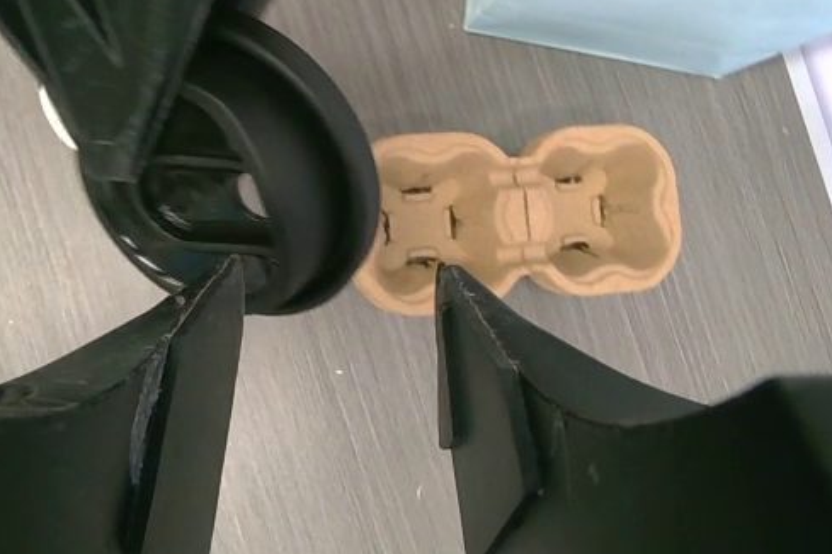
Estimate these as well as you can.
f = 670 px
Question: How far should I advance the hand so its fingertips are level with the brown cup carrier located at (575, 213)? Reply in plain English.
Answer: Along the tool axis, the brown cup carrier located at (575, 213) sits beyond the tool tip by 20.3 centimetres.

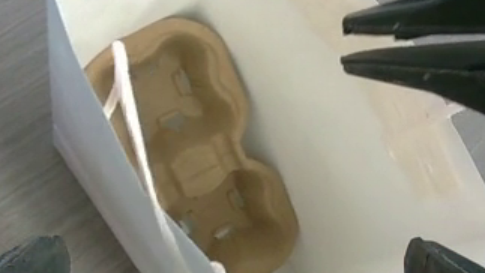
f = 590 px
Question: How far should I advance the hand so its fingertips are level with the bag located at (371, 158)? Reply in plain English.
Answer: Along the tool axis, the bag located at (371, 158) sits beyond the tool tip by 14.4 centimetres.

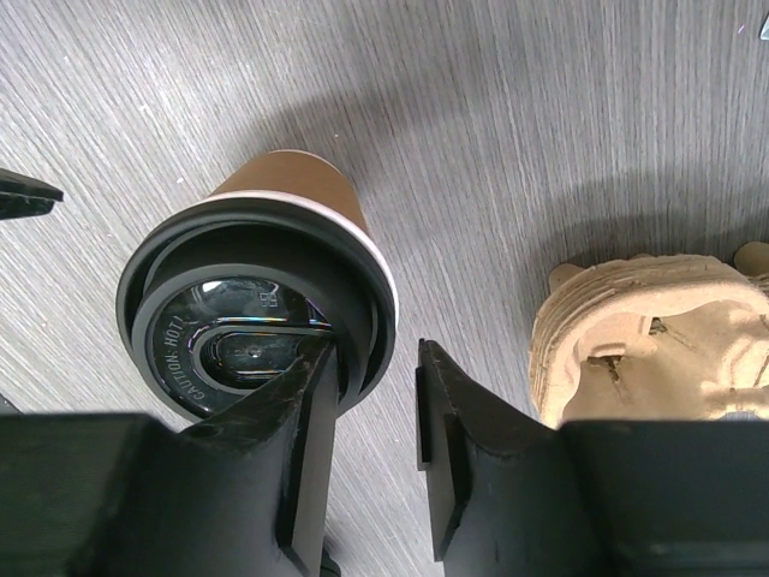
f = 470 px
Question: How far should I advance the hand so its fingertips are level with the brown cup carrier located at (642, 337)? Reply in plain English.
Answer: Along the tool axis, the brown cup carrier located at (642, 337) sits beyond the tool tip by 7.0 centimetres.

